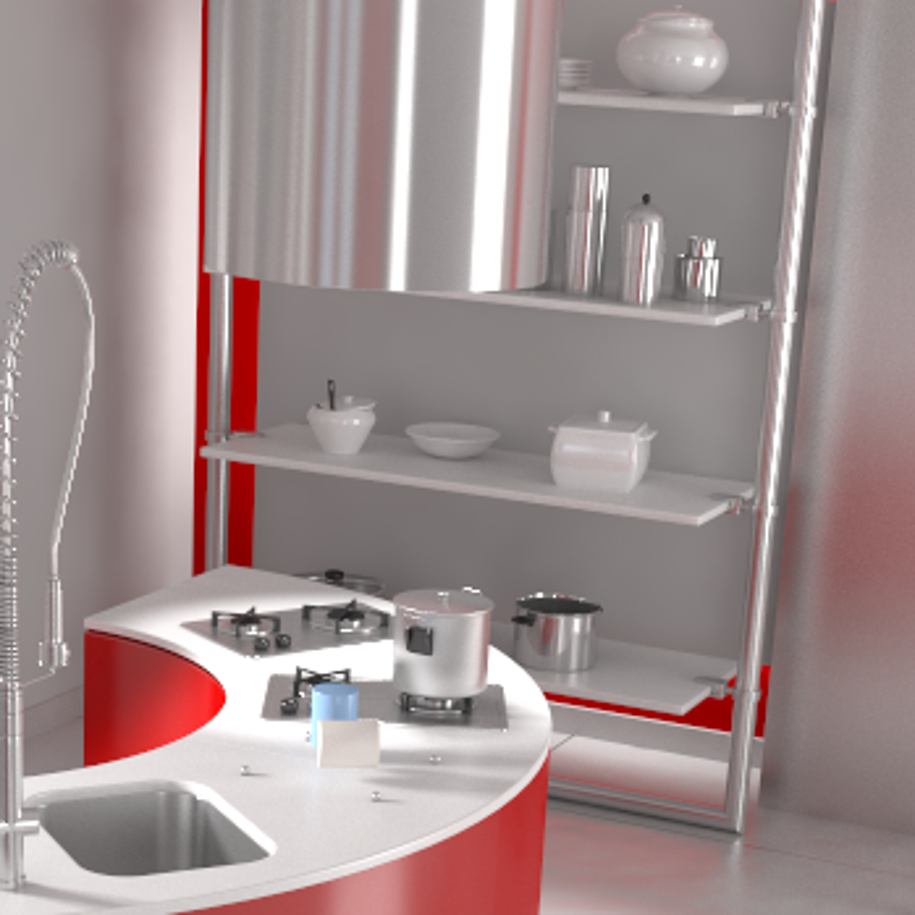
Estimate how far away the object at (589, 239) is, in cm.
607.2
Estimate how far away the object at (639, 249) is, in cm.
597.2
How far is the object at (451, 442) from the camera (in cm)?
659.3
